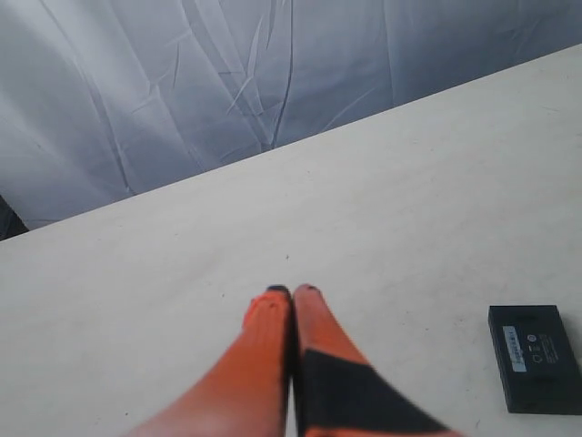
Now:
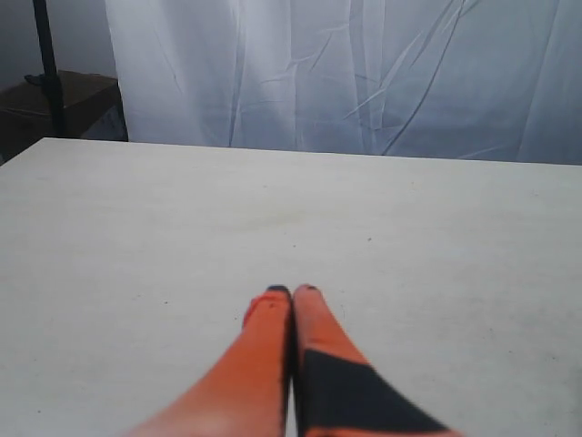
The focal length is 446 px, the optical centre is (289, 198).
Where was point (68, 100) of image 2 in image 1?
out of view
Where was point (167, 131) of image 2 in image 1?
[57, 196]
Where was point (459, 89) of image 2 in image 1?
[320, 52]
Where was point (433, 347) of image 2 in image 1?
[366, 352]
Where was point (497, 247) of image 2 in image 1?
[394, 217]
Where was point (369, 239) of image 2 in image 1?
[287, 257]
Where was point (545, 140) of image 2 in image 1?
[410, 68]
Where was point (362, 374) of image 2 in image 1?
on the gripper
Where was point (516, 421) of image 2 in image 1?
[444, 397]
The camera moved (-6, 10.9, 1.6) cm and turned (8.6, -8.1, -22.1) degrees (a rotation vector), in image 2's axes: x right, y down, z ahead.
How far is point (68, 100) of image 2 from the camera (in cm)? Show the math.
Match in image 1: out of view, so can't triangulate
Estimated depth ≈ 87.0 cm
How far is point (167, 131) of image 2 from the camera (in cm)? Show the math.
Match in image 1: (57, 196)
Lens distortion: small
Corrected for the turn = (57, 196) rotated by (-8.6, 8.1, 22.1) degrees = (135, 189)
Disparity in y = 189 - 131 = 58 px
Pixels from centre = 189 - 198 = -9 px
Depth = (focal length · move down - pixels from centre · move ahead) / disparity = (446 · 10.9 - (-9) · 1.6) / 58 = (4861.4 - (-14.4)) / 58 = 4875.8 / 58 = 84.1 cm
